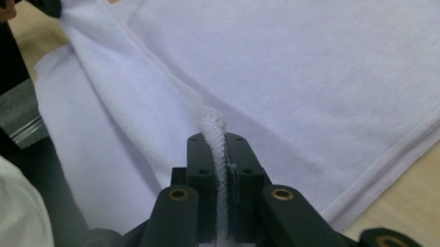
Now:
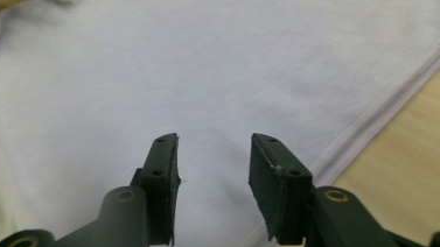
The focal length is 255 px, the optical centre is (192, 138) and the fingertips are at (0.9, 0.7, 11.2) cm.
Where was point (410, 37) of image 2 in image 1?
out of view
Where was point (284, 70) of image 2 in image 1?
[322, 91]
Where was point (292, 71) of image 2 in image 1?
[330, 92]
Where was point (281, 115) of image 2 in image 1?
[320, 134]
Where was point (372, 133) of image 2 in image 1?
[417, 155]
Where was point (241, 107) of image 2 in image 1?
[279, 125]
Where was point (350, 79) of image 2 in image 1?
[393, 100]
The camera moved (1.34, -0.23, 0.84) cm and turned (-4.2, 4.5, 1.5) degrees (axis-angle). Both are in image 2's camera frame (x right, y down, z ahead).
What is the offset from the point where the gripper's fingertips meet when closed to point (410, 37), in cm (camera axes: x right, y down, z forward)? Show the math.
Match in image 1: out of view, so can't triangulate
Depth ≈ 18.3 cm
Right of the camera ≈ 15.8 cm
Down from the camera ≈ -7.3 cm
Offset = (right, down, depth) − fingertips = (15.8, -7.3, 18.3) − (0.9, 0.7, 11.2) = (14.9, -8.0, 7.1) cm
Is that point where the fingertips would close? no
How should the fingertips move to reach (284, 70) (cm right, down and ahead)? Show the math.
Match in image 1: (322, 91)
Lens distortion: small, but the parallax is too slight for a reliable depth
Depth ≈ 19.6 cm
Right of the camera = (x − centre x) × depth / focal length = (284 − 192) × 19.6 / 255 = 7.1 cm
Down from the camera = (y − centre y) × depth / focal length = (70 − 138) × 19.6 / 255 = -5.2 cm
Offset = (right, down, depth) − fingertips = (7.1, -5.2, 19.6) − (0.9, 0.7, 11.2) = (6.2, -5.9, 8.4) cm
Is that point where the fingertips would close? no
